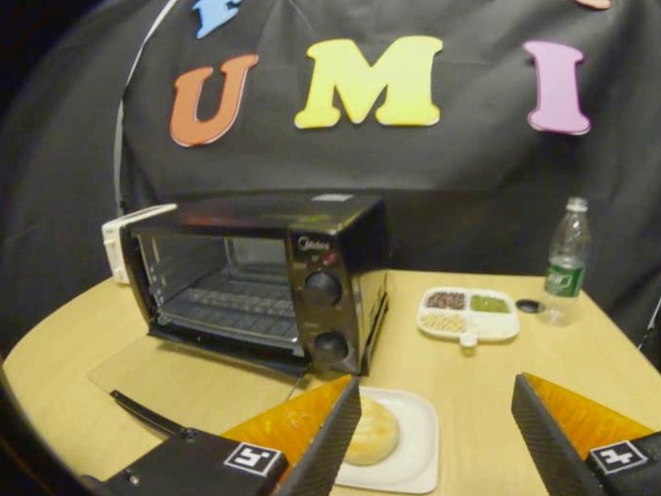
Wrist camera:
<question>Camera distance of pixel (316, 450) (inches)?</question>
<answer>roughly 3.3 in</answer>
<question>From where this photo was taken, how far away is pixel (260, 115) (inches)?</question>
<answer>roughly 30.0 in</answer>
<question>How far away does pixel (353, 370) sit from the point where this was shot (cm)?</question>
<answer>roughly 33.4 cm</answer>
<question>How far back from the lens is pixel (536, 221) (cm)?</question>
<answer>roughly 61.0 cm</answer>
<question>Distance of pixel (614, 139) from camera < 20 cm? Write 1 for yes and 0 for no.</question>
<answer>0</answer>
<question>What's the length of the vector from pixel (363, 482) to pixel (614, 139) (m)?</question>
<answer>roughly 0.916 m</answer>
